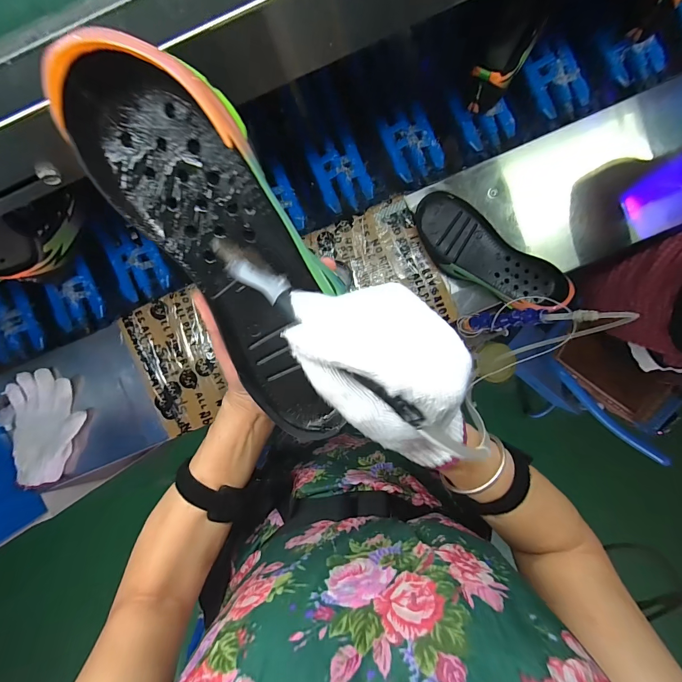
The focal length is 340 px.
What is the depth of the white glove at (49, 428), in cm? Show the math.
Edge pixels: (43, 368), (43, 485)
Real span ≈ 21.0 cm
Apparent span = 485 − 368 = 117 px
Distance = focal length × real span ÷ apparent span = 340 × 21.0 ÷ 117 = 61.0 cm
